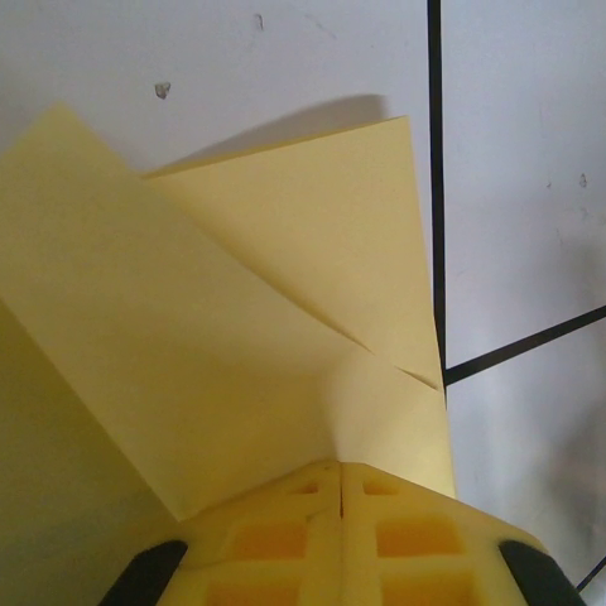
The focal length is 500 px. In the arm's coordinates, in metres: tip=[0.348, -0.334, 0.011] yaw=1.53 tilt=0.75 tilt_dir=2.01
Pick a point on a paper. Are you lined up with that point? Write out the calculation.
Paper: pixel (221, 388)
Going straight down, the gripper lands at: (329, 484)
Error right in the image ≈ -0.022 m
Error up in the image ≈ 0.024 m
Image right, in the arm's axes = (cos(yaw), sin(yaw)) = (cos(1.53), sin(1.53)) = (0.041, 0.999)
Image up, in the arm's axes = (-sin(yaw), cos(yaw)) = (-0.999, 0.041)
Move = error right · image right + error up · image up = -0.022 · (0.041, 0.999) + 0.024 · (-0.999, 0.041) = (-0.025, -0.021) m
New position = tip + move = (0.348, -0.334) + (-0.025, -0.021) = (0.323, -0.355) m
Length of the move = √((-0.025)² + (-0.021)²) = 0.033 m
Lined up (within 0.02 m)? 0.033 ≥ 0.02, so no
